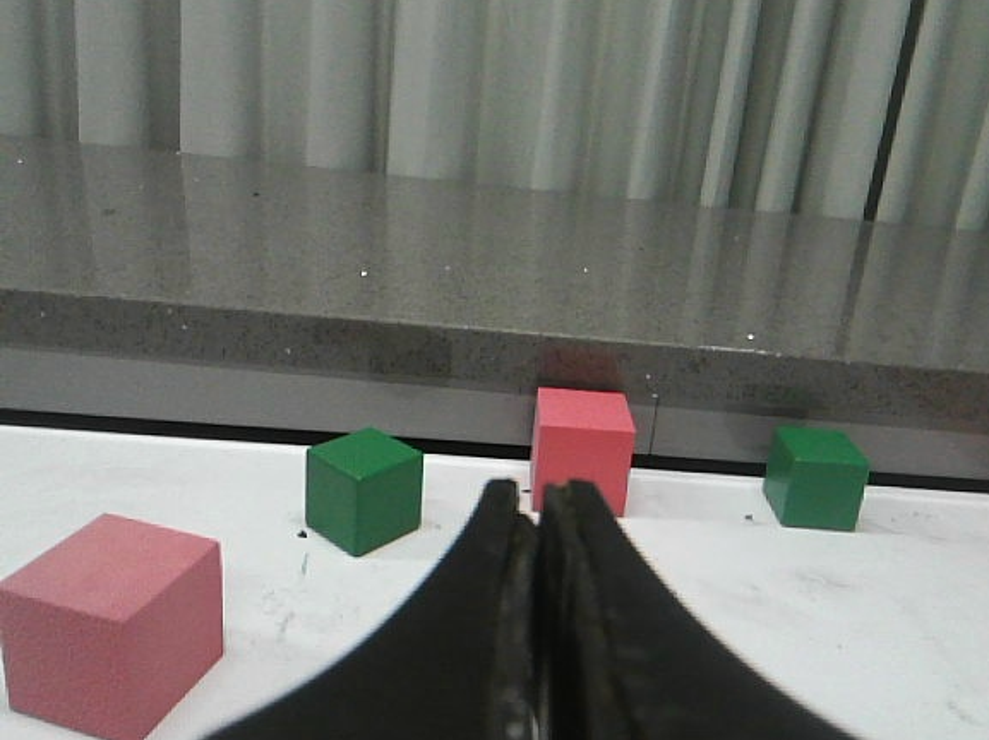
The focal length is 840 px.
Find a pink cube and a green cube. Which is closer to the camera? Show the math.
Pink cube: at (112, 631), depth: about 31.2 cm
Green cube: at (364, 477), depth: about 44.9 cm
Comparison: 31.2 < 44.9
Closer: pink cube
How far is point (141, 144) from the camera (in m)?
1.110
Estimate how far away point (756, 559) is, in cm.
50.0
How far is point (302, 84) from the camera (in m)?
1.101
